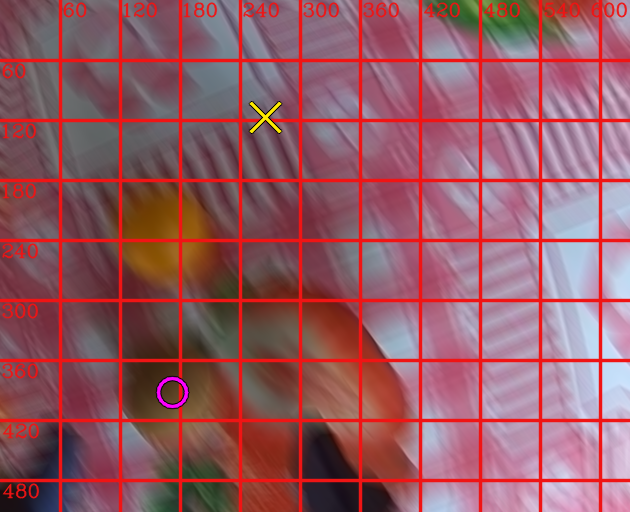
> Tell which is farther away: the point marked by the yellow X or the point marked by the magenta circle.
The point marked by the yellow X
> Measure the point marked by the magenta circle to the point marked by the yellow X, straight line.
8.0cm
